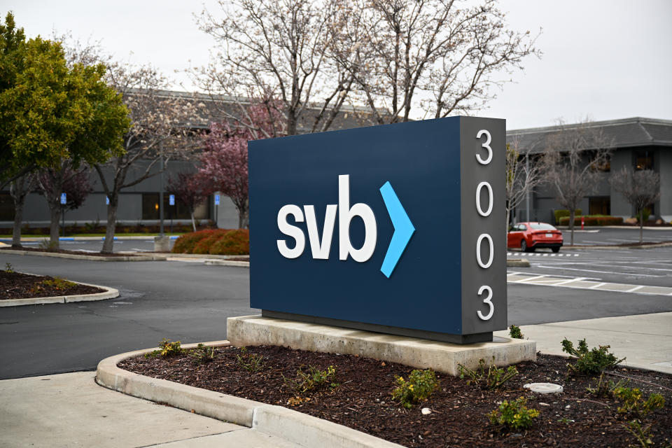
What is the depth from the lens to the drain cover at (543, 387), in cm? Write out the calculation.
Opposite edges: (523, 387), (563, 387)
Real span across the line of sight ≈ 33.8 cm
Span in the image = 563 - 523 = 40 px
Focal length ≈ 730 px
Distance = focal length * real span / span in the image = 730 * 33.8 / 40 = 616.8 cm
